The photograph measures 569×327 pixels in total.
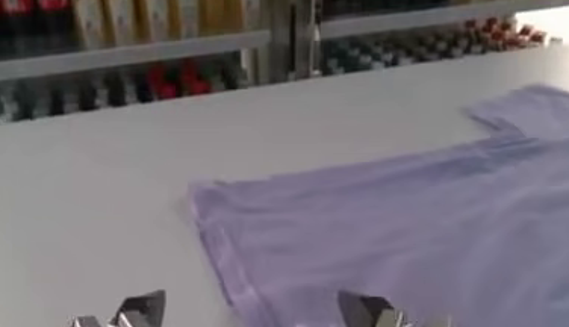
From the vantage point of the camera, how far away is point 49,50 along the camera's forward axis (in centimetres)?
102.0

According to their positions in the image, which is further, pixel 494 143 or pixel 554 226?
pixel 494 143

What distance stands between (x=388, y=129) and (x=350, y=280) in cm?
25.5

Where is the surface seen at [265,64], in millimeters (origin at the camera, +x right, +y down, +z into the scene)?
(-52, -253, 1296)

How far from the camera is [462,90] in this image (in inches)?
26.67

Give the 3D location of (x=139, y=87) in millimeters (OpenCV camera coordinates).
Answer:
(-375, -197, 1264)

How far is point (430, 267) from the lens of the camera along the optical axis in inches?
14.77

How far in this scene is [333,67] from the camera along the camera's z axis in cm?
138.4

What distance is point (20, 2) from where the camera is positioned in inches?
37.82

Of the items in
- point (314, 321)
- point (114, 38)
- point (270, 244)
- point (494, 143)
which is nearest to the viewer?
point (314, 321)

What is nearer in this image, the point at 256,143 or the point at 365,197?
the point at 365,197

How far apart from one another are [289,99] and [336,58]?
83.0cm

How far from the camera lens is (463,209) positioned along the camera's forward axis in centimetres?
44.0

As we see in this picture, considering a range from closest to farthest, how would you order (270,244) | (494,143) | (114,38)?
1. (270,244)
2. (494,143)
3. (114,38)

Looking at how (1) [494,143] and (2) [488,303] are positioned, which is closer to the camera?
(2) [488,303]

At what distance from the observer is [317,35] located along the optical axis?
110.7cm

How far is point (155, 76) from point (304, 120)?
0.730 m

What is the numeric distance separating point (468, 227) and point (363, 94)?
28.4 cm

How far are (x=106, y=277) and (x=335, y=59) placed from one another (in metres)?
1.163

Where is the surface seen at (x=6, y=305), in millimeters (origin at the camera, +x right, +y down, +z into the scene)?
(-193, 98, 322)

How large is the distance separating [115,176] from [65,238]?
0.328 ft

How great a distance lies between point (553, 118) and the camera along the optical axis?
0.598m

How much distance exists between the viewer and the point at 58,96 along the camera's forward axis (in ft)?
3.997
